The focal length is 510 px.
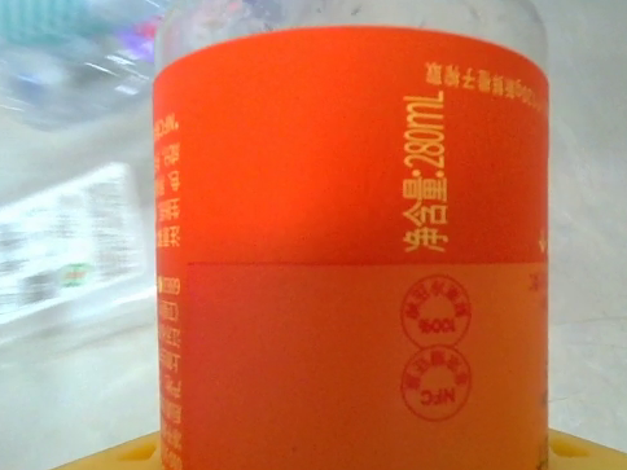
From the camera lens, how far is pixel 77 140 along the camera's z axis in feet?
1.111

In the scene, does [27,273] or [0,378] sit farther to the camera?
[0,378]

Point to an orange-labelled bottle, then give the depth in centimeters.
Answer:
(351, 275), 5.4 centimeters

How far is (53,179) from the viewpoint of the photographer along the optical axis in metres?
0.335

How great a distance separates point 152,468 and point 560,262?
0.215 m

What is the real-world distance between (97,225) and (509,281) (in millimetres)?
232

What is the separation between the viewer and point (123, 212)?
250 mm

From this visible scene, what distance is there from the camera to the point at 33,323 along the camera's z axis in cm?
25.1

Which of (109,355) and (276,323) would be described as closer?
(276,323)

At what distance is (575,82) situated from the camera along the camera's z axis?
254 mm

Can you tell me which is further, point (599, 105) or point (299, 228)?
point (599, 105)

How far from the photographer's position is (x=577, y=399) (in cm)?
21.7

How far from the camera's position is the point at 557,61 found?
0.260 meters

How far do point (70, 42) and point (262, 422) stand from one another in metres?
0.354

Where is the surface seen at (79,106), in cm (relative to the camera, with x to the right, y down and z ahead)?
(-14.6, -8.0, 33.2)

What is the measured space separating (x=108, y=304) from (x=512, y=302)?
0.222m

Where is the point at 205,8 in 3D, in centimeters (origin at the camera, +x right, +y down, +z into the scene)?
(-1.3, -2.7, 6.3)

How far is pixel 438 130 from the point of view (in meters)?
0.056
